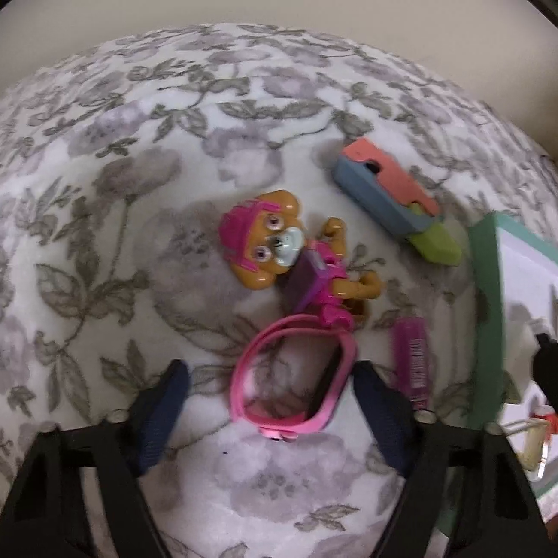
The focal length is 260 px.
Compare the depth of the floral bedspread at column 75, row 266 and the pink watch at column 313, row 419; which is closer to the camera? Tell me briefly.
Should be the pink watch.
What's the length of the vector from the pink watch at column 313, row 419 to the floral bedspread at column 75, row 266? Tell me briefly.
Straight line: 0.16 m.
Determine whether the pink watch at column 313, row 419 is narrower than 0.02 m.
no
